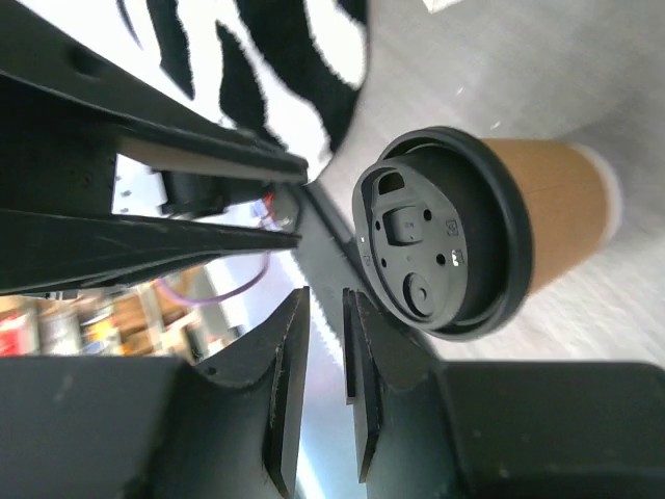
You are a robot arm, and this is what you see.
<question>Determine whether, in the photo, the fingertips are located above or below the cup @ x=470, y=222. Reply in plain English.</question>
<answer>The fingertips appear below the cup @ x=470, y=222 in the photo.</answer>
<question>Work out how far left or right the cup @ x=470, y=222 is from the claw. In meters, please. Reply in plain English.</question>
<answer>Measured left/right from the fingertips, the cup @ x=470, y=222 sits 0.049m right.</answer>
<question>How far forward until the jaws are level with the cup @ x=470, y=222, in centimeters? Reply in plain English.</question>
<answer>To be level with the cup @ x=470, y=222, the gripper must still advance 1.3cm.</answer>
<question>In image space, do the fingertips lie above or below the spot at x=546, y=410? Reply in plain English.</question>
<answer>In the image, the fingertips are above the spot at x=546, y=410.</answer>
